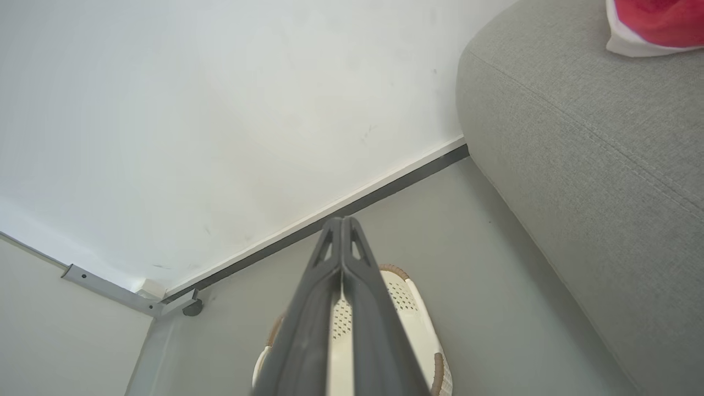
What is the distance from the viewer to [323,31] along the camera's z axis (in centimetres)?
50.4

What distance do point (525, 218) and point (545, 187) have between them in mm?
105

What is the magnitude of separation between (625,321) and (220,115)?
72.5cm

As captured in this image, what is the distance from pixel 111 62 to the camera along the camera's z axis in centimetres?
50.4

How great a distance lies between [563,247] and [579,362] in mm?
215

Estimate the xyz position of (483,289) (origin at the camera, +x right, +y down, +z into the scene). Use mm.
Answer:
(249, 131, 501)

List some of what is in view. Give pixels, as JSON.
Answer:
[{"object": "basket", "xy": [410, 307]}]

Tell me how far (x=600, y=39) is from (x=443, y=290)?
0.442m

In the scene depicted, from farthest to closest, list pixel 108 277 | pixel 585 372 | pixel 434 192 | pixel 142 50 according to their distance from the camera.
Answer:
pixel 108 277 > pixel 434 192 > pixel 142 50 > pixel 585 372

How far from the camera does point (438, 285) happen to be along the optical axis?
0.554 meters

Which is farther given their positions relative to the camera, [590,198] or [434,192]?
[434,192]

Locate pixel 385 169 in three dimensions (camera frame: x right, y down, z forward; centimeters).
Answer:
(9.2, -13.6, 72.2)

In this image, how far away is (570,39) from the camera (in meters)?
0.269

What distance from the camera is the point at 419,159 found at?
705 mm

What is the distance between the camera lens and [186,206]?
0.753 m

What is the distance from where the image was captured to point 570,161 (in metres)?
0.245

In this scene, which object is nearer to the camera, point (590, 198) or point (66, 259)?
point (590, 198)

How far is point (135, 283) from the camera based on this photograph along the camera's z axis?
93.6 centimetres
